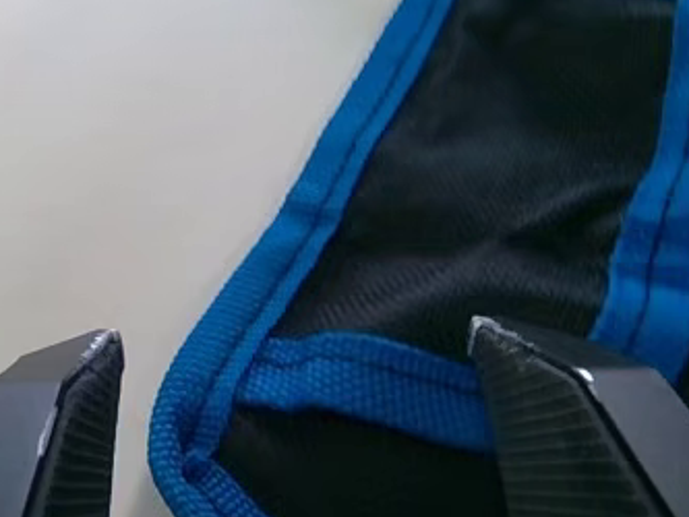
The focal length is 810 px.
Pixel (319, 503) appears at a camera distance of 10.4cm.
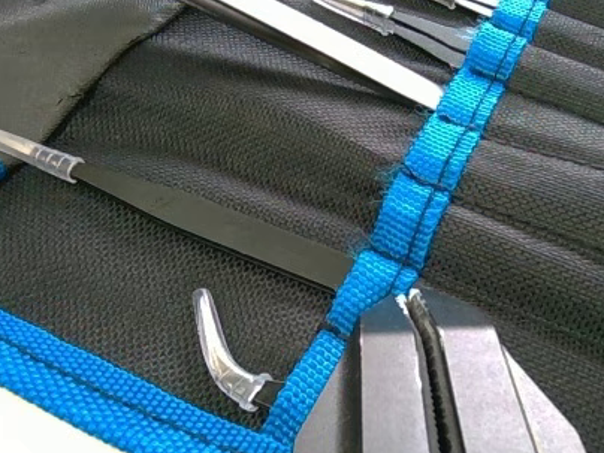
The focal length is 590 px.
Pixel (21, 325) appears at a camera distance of 10.2cm.
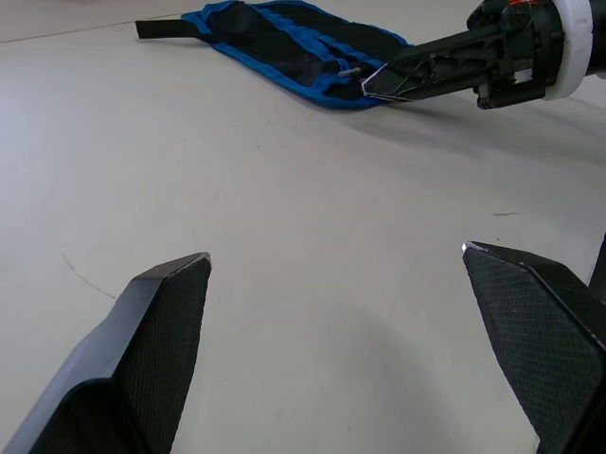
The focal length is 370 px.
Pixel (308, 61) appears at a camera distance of 28.4cm.
